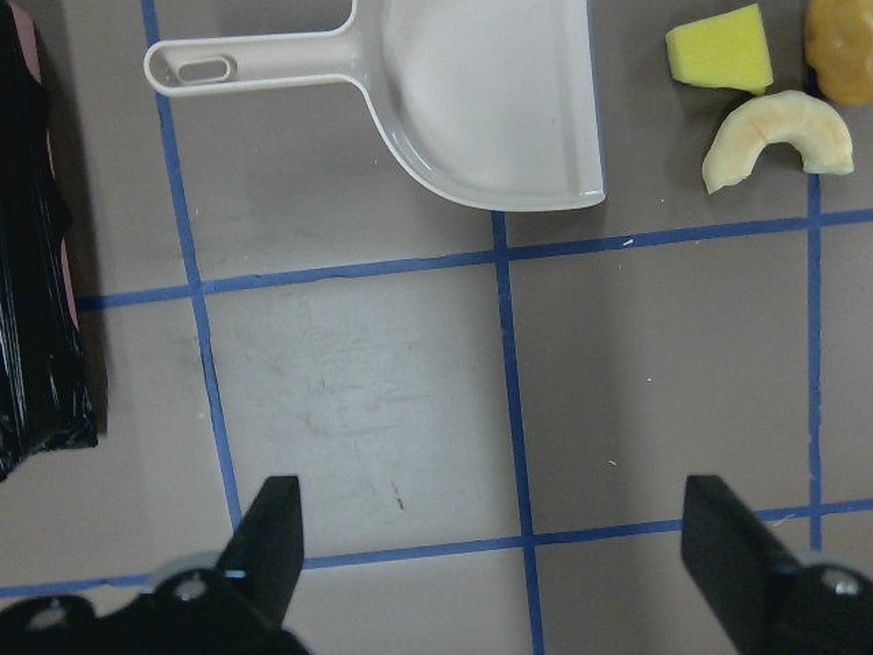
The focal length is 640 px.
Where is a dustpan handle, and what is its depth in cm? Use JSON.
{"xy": [193, 67], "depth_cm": 38.5}
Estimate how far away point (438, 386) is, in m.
0.504
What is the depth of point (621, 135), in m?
0.472
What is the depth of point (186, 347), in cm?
49.9
